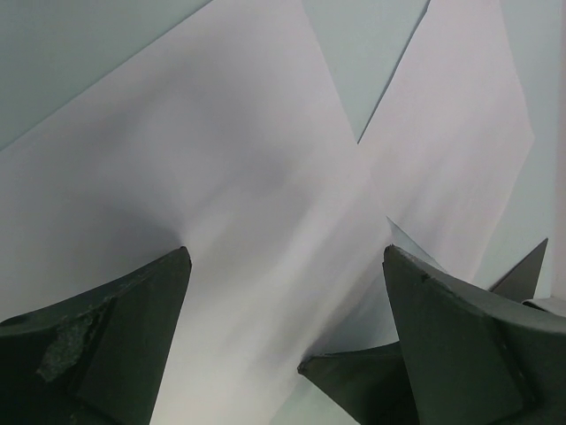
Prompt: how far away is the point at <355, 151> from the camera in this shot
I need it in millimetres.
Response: 214 mm.

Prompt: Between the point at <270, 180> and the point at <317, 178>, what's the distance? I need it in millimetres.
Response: Around 34 mm.

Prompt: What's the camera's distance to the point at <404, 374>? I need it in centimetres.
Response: Close to 24.0 cm.

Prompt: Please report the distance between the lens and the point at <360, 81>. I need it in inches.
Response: It's roughly 8.0 in from the lens.

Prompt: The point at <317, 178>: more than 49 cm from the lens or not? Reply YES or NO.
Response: NO

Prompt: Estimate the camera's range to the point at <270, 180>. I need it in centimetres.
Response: Its depth is about 17.5 cm.

